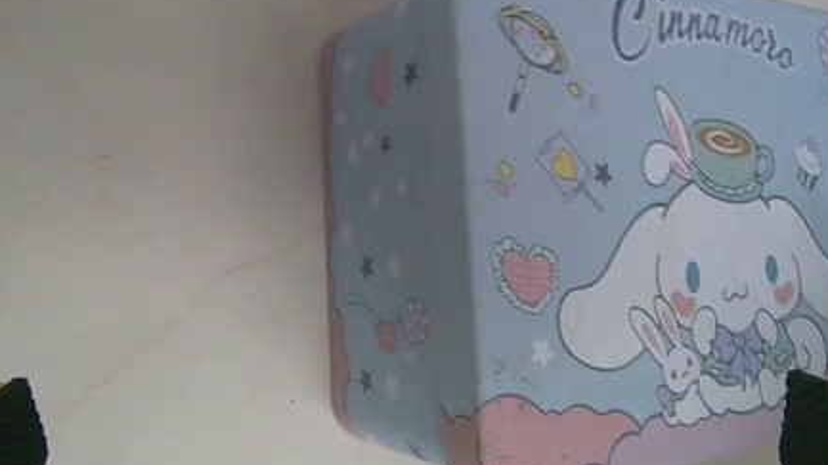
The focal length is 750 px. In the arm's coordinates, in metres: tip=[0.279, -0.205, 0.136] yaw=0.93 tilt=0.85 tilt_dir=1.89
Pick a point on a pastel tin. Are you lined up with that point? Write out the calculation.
Pastel tin: pixel (588, 255)
Going straight down, the gripper lands at: (149, 361)
Offset right in the image ≈ 0.081 m
Offset up in the image ≈ 0.025 m
Image right, in the arm's axes = (cos(yaw), sin(yaw)) = (cos(0.93), sin(0.93)) = (0.598, 0.802)
Image up, in the arm's axes = (-sin(yaw), cos(yaw)) = (-0.802, 0.598)
Move = offset right × image right + offset up × image up = 0.081 × (0.598, 0.802) + 0.025 × (-0.802, 0.598) = (0.028, 0.080) m
New position = tip + move = (0.279, -0.205) + (0.028, 0.080) = (0.307, -0.125) m
Length of the move = √(0.028² + 0.080²) = 0.085 m
Lined up (within 0.02 m)? 0.085 ≥ 0.02, so no
